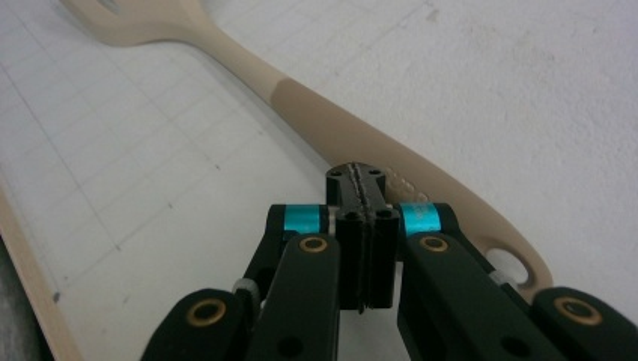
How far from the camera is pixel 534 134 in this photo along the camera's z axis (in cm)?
12.9

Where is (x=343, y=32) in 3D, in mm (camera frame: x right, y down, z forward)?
(13, -79, 173)

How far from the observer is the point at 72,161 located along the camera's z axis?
0.149m

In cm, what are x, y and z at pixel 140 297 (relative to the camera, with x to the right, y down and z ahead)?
(-6.2, 4.1, 11.3)

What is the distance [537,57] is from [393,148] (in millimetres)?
99

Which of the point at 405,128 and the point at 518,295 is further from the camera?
the point at 405,128

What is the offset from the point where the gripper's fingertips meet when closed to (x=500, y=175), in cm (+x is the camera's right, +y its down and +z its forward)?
(5.9, -0.8, 0.9)

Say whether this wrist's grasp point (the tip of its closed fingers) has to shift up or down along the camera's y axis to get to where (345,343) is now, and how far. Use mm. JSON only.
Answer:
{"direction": "down", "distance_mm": 43}

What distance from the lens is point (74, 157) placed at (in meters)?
0.151

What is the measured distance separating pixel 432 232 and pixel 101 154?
0.486 feet

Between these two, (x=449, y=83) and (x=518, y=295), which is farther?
(x=449, y=83)

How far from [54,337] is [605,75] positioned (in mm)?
236

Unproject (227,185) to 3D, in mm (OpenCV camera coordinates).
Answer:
(-37, 2, 132)

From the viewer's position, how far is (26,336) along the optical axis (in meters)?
0.111

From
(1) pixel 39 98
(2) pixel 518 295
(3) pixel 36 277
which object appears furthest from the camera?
(1) pixel 39 98

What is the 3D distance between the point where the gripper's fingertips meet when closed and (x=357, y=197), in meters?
0.031

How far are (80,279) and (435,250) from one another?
12.6 cm

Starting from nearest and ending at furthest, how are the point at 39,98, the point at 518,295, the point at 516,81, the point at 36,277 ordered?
1. the point at 518,295
2. the point at 36,277
3. the point at 516,81
4. the point at 39,98

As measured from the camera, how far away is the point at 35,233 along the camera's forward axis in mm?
132

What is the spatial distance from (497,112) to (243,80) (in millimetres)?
117

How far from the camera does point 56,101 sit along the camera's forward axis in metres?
0.172

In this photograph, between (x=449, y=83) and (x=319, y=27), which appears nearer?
(x=449, y=83)

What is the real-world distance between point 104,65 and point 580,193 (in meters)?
0.234

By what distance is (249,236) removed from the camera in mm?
120

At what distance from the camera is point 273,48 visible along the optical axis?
17.3 centimetres

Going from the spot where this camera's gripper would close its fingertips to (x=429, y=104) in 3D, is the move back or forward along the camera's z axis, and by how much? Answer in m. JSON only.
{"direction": "forward", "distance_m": 0.030}

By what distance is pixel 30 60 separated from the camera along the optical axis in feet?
0.633
